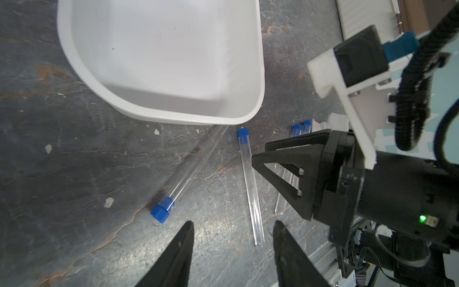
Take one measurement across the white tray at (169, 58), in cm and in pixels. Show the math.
Actual size: about 16.1 cm
Opposite edges: (69, 62), (263, 62)
Apparent size = 263 - 69 = 194 px
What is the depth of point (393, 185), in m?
0.122
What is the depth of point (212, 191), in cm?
19.9
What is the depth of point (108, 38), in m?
0.152
